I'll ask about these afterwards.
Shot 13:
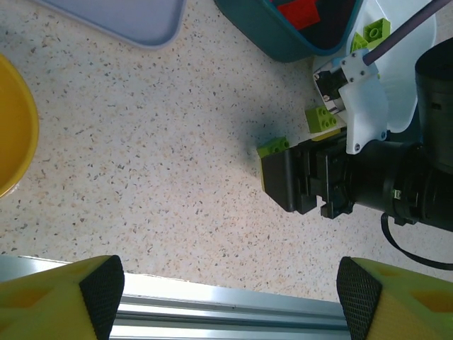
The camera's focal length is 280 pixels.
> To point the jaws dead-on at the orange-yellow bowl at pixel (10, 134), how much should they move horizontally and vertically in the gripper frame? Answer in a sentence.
0.139 m to the left and 0.014 m up should do it.
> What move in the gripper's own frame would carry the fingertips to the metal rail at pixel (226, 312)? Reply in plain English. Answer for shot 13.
Roughly 0.003 m to the left, 0.201 m down and 0.128 m forward.
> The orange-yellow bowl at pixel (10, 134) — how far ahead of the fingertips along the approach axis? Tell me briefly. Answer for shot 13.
Roughly 0.093 m ahead of the tips.
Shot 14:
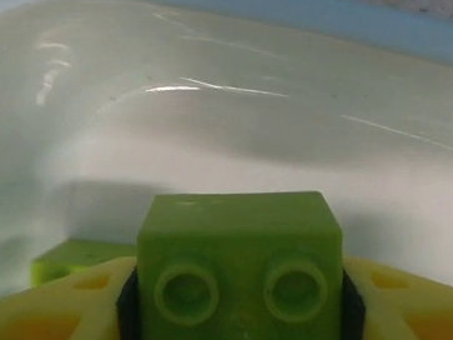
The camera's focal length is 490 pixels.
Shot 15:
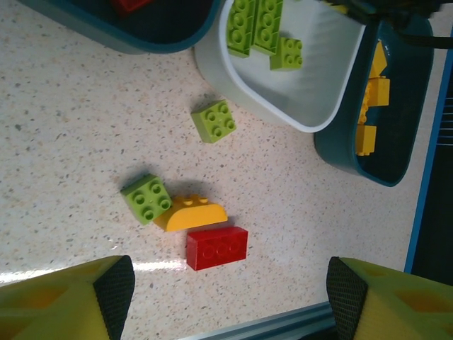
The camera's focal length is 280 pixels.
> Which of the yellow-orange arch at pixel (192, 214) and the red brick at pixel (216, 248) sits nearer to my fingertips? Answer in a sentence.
The yellow-orange arch is the closer one.
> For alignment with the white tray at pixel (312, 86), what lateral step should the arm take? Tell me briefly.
Looks like 0.093 m to the right.
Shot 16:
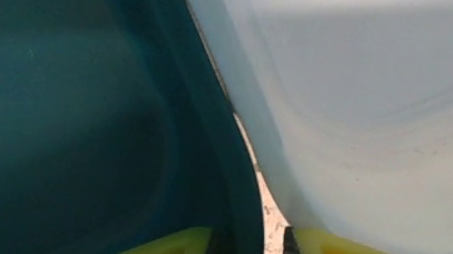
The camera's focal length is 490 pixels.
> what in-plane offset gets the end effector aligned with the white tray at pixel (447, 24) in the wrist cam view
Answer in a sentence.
Adjust 0.059 m to the right and 0.018 m up.
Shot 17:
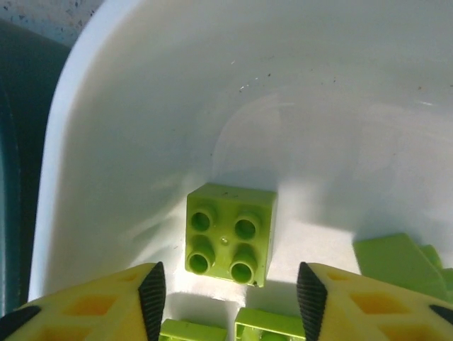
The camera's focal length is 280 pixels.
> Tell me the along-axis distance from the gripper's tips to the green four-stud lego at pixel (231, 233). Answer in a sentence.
I'd say 0.011 m.
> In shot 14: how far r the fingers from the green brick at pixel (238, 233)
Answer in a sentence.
I'd put it at 0.020 m.
